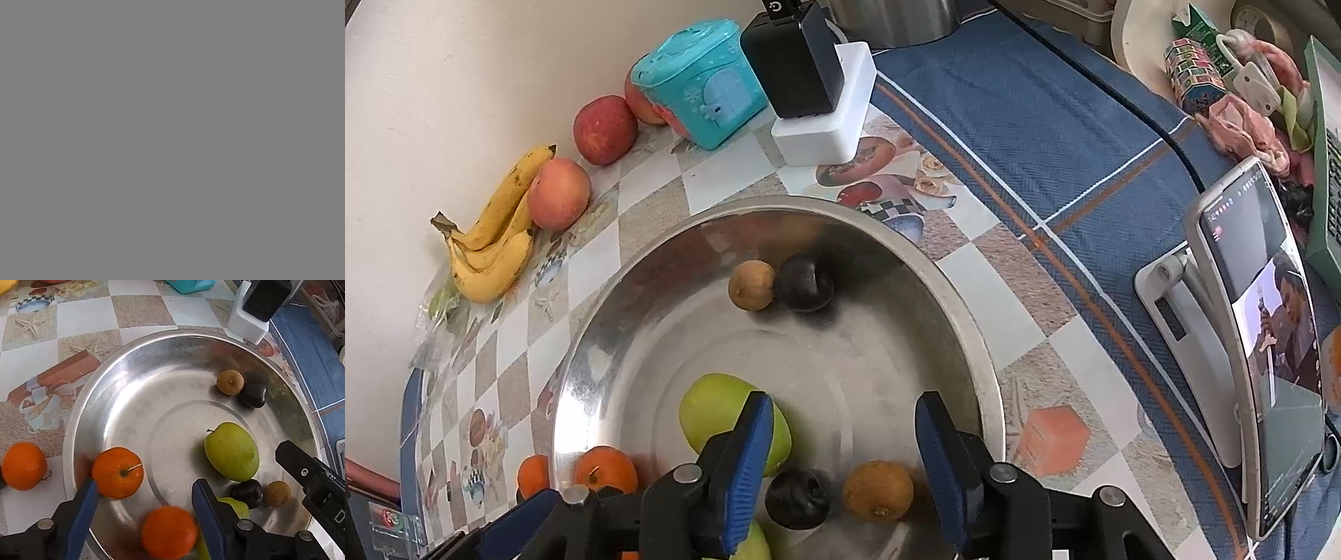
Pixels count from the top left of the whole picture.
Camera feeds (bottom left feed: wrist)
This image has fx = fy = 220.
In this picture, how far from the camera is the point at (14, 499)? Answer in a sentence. The camera is separated from the point at (14, 499) by 0.132 meters.
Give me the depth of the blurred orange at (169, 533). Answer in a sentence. The blurred orange at (169, 533) appears at a camera distance of 0.128 meters.
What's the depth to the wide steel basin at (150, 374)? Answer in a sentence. The camera sees the wide steel basin at (150, 374) at a depth of 0.193 meters.
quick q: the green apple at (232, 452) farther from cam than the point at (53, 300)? No.
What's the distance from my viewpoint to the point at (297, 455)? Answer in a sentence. The range from the camera to the point at (297, 455) is 0.136 meters.
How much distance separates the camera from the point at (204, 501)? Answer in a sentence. In camera coordinates, the point at (204, 501) has a depth of 0.103 meters.
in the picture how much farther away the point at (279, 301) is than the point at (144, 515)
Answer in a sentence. Subtracting the depth of the point at (144, 515) from that of the point at (279, 301) gives 0.051 meters.
